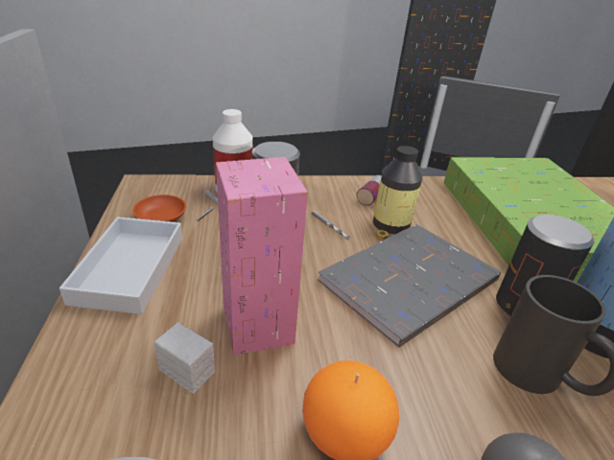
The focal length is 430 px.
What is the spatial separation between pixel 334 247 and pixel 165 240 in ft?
0.830

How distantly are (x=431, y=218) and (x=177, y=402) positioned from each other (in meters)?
0.501

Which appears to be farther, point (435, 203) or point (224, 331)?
point (435, 203)

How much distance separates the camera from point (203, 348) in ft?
1.348

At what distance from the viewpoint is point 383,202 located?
26.31 inches

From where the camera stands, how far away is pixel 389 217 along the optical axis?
67.1 cm

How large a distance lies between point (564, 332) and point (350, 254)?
0.944 ft

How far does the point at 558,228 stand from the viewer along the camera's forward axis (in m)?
0.498

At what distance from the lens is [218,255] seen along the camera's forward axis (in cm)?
60.7

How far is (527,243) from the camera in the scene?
0.505 m

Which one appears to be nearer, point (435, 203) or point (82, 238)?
point (435, 203)

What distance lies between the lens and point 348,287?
550 millimetres

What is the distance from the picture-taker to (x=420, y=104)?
86.56 inches

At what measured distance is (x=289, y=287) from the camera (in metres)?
0.431

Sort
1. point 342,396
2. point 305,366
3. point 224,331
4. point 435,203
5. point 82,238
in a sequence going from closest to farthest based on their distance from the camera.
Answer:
1. point 342,396
2. point 305,366
3. point 224,331
4. point 435,203
5. point 82,238

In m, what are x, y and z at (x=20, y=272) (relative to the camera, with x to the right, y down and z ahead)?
(-0.427, 0.064, 0.604)

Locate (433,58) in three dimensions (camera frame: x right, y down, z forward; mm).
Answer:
(595, -813, 2077)

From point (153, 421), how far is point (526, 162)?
0.756 m

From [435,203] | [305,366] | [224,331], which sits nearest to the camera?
[305,366]

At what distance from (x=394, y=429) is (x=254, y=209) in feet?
0.711

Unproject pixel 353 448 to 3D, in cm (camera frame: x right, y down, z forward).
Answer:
(3.6, 17.2, 34.0)

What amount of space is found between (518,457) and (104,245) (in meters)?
0.530
